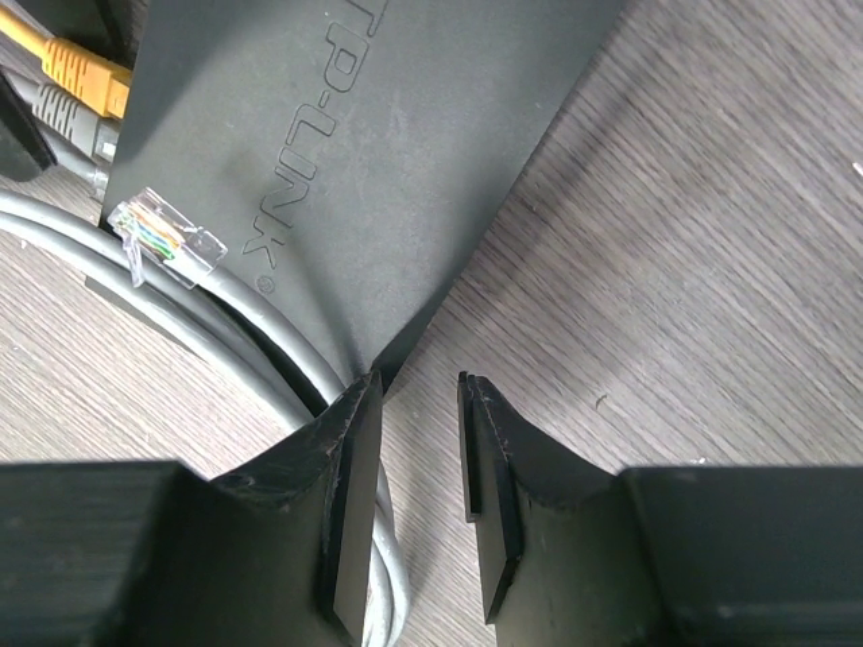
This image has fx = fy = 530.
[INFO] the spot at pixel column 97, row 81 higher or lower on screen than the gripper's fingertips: Higher.
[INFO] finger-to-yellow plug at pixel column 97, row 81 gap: 12.5 cm.
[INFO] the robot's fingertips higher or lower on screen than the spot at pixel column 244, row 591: Higher.
